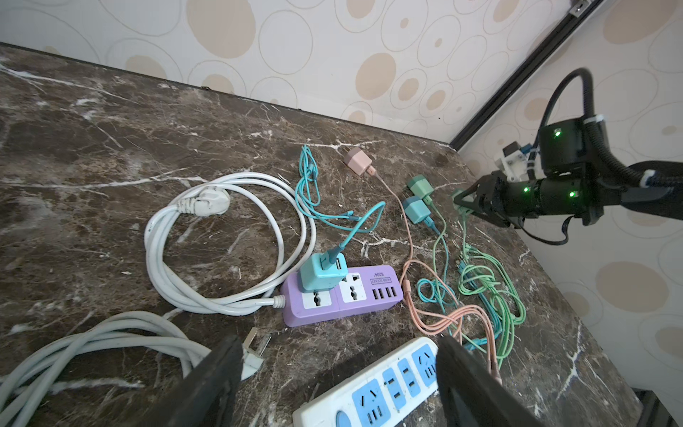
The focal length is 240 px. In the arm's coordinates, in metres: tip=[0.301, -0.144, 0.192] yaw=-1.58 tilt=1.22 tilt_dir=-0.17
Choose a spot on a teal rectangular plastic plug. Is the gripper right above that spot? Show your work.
Teal rectangular plastic plug: at (318, 278)
Spot straight below the gripper: (252, 401)
Gap right in the picture ≈ 0.032 m
Gap up in the picture ≈ 0.088 m
Picture right, in the arm's axes = (cos(yaw), sin(yaw)) = (cos(-1.58), sin(-1.58)) = (-0.009, -1.000)
Picture up, in the arm's axes = (-sin(yaw), cos(yaw)) = (1.000, -0.009)
Move = gap right × picture right + gap up × picture up = 0.032 × (-0.009, -1.000) + 0.088 × (1.000, -0.009) = (0.088, -0.033) m
Goal = tip + move = (0.301, -0.144) + (0.088, -0.033) = (0.389, -0.177) m
Distance to move = √(0.088² + (-0.033)²) = 0.094 m
Lined up (within 0.02 m)? 0.094 ≥ 0.02, so no
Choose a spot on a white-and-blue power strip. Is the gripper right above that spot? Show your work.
White-and-blue power strip: at (380, 395)
Spot straight below the gripper: (252, 401)
Gap right in the picture ≈ 0.122 m
Gap up in the picture ≈ 0.006 m
Picture right, in the arm's axes = (cos(yaw), sin(yaw)) = (cos(-1.58), sin(-1.58)) = (-0.009, -1.000)
Picture up, in the arm's axes = (-sin(yaw), cos(yaw)) = (1.000, -0.009)
Move = gap right × picture right + gap up × picture up = 0.122 × (-0.009, -1.000) + 0.006 × (1.000, -0.009) = (0.005, -0.122) m
Goal = tip + move = (0.301, -0.144) + (0.005, -0.122) = (0.306, -0.266) m
Distance to move = √(0.005² + (-0.122)²) = 0.122 m
Lined up (within 0.02 m)? 0.122 ≥ 0.02, so no
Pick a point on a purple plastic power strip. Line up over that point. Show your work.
Purple plastic power strip: at (368, 291)
Spot straight below the gripper: (252, 401)
Gap right in the picture ≈ 0.116 m
Gap up in the picture ≈ 0.108 m
Picture right, in the arm's axes = (cos(yaw), sin(yaw)) = (cos(-1.58), sin(-1.58)) = (-0.009, -1.000)
Picture up, in the arm's axes = (-sin(yaw), cos(yaw)) = (1.000, -0.009)
Move = gap right × picture right + gap up × picture up = 0.116 × (-0.009, -1.000) + 0.108 × (1.000, -0.009) = (0.107, -0.117) m
Goal = tip + move = (0.301, -0.144) + (0.107, -0.117) = (0.408, -0.261) m
Distance to move = √(0.107² + (-0.117)²) = 0.159 m
Lined up to begin with (within 0.02 m)? 0.159 ≥ 0.02, so no
